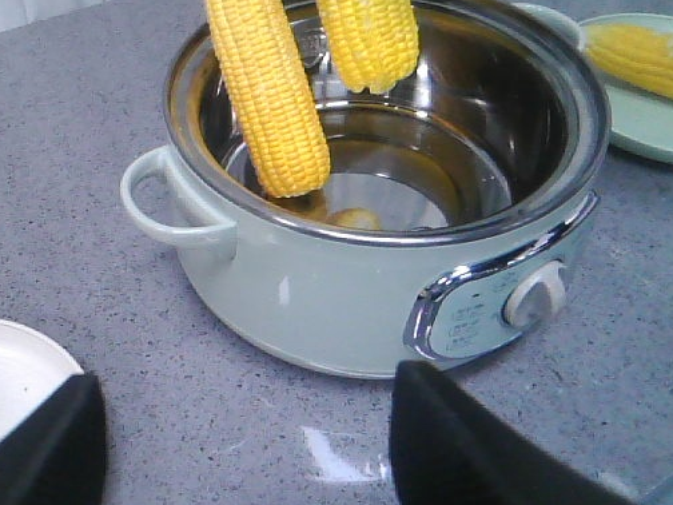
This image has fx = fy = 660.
> To reach the corn, what x, y, z offset in centimeters should be added to the fingertip position? Axes are the camera's: x right, y down, z forward.
(0.5, -13.5, 24.2)
